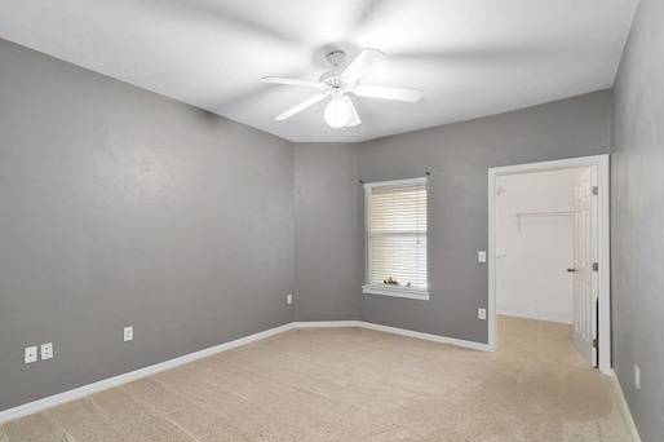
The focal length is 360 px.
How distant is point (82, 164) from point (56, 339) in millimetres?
1388

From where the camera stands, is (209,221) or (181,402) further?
(209,221)

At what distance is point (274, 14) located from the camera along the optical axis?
89.3 inches

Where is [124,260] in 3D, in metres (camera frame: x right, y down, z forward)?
(-1.85, 0.35, 3.05)

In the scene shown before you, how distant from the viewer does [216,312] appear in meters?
3.87

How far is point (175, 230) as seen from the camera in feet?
11.5

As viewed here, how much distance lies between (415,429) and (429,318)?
2255mm

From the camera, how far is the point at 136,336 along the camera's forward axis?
3.09 metres

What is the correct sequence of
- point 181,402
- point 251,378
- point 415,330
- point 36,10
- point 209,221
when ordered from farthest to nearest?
1. point 415,330
2. point 209,221
3. point 251,378
4. point 181,402
5. point 36,10

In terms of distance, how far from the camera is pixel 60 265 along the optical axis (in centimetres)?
261

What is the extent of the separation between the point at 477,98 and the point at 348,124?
5.04 feet

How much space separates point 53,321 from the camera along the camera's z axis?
8.38 ft

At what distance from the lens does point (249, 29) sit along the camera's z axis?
2.40 m

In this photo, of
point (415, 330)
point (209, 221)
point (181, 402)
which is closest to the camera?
point (181, 402)

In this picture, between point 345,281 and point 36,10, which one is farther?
point 345,281

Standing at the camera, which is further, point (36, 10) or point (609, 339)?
point (609, 339)

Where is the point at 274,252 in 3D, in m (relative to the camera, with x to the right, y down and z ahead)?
(-0.78, 0.42, 4.72)

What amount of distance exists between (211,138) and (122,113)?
98 centimetres

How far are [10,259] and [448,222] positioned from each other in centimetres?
425

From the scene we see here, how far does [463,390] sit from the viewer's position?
3045 millimetres

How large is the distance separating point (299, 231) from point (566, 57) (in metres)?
3.36

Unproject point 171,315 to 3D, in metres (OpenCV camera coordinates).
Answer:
(-1.60, 0.94, 3.40)

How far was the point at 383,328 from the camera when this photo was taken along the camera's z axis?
488cm
